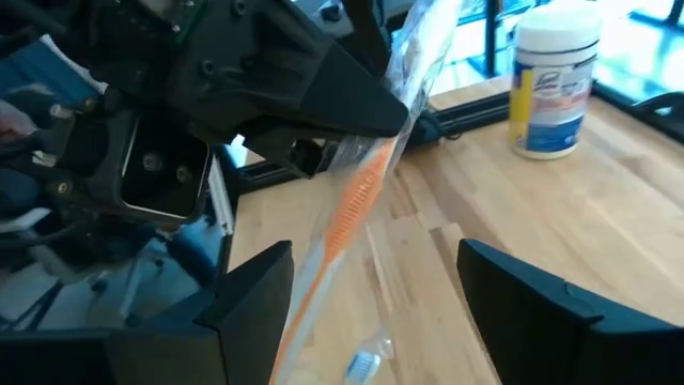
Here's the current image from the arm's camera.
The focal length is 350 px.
What's the spatial distance between the surface at x=363, y=261 and the surface at x=533, y=81, in inches? 14 inches
What's the spatial distance between the surface at x=270, y=31 and the surface at x=596, y=44, in inches? 20 inches
What's the spatial distance between the surface at x=68, y=126 and the surface at x=47, y=249, in inches? 63 inches
The surface at x=129, y=58 or the surface at x=533, y=81: which one is nearer the camera? the surface at x=129, y=58
the surface at x=596, y=44 or the surface at x=270, y=31 nearer to camera the surface at x=270, y=31
How far from the camera would you say the surface at x=68, y=126 is, in inches? 5 inches
